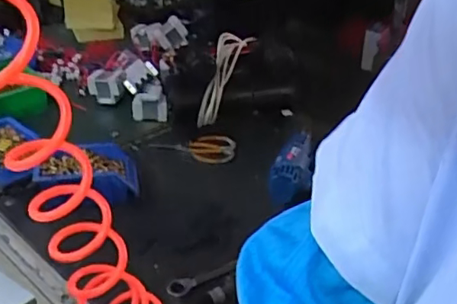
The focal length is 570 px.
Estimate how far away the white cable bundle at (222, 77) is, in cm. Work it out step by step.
Edge pixels: (241, 39), (197, 126)
Actual size ≈ 20.9 cm
Size in the image = sqrt((241 - 197)^2 + (126 - 39)^2) = 97 px
Distance = focal length * actual size / size in the image = 570 * 20.9 / 97 = 122.8 cm
